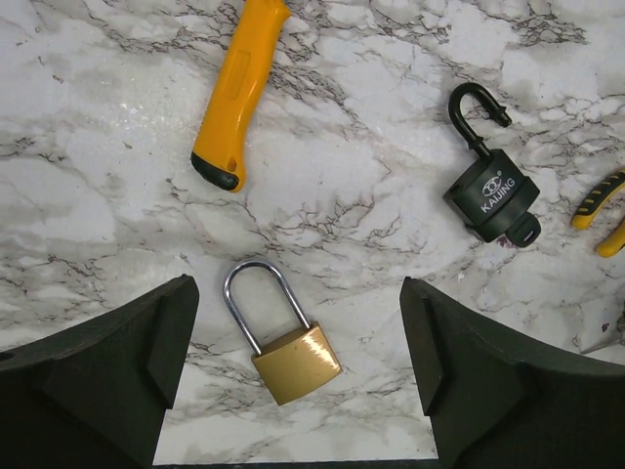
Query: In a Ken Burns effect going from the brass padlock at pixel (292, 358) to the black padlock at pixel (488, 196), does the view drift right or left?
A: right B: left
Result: A: right
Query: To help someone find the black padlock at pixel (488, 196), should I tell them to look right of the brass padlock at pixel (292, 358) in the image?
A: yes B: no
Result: A: yes
